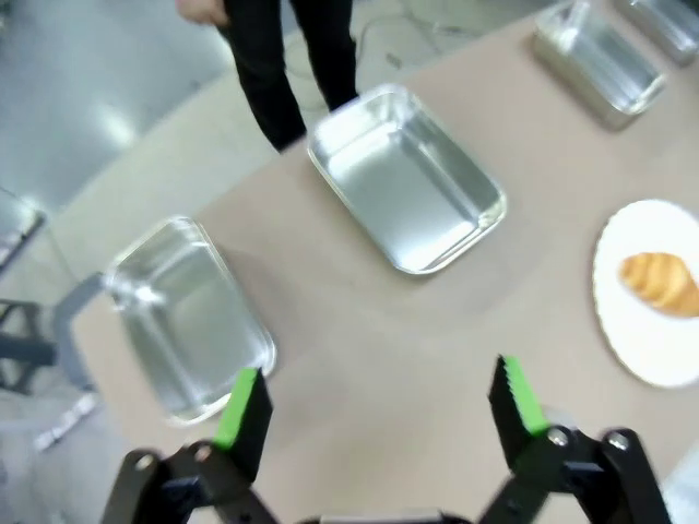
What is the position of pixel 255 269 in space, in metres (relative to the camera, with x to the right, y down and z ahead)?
(-0.100, 0.001, 0.410)

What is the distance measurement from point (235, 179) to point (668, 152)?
141.5 centimetres

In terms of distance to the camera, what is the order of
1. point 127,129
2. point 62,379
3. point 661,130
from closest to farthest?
point 661,130 → point 62,379 → point 127,129

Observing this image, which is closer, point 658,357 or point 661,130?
point 658,357

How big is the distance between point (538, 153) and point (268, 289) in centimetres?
34.7

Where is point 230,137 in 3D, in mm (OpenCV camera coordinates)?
(-492, -545, 1539)

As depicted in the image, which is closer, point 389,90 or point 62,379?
point 389,90

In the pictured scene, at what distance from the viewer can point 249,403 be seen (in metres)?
0.12

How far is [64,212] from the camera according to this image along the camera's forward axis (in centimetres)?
154.4

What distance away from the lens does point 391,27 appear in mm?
1604

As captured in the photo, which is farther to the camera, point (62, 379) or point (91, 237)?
point (91, 237)

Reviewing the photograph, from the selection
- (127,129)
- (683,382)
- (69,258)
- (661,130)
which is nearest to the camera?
(683,382)

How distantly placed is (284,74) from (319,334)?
2.987ft

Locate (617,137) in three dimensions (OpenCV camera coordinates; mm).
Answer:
(353, -172, 417)

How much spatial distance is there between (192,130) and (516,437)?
1759mm

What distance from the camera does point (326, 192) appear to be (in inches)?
16.71

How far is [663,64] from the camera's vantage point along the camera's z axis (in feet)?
1.45

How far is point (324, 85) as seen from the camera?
1219mm

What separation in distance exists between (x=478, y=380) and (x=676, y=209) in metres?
0.34

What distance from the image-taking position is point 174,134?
1572 millimetres

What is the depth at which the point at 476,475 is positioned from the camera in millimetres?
343

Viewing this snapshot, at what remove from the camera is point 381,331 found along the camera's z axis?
1.266 ft

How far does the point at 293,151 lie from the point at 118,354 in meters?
0.31
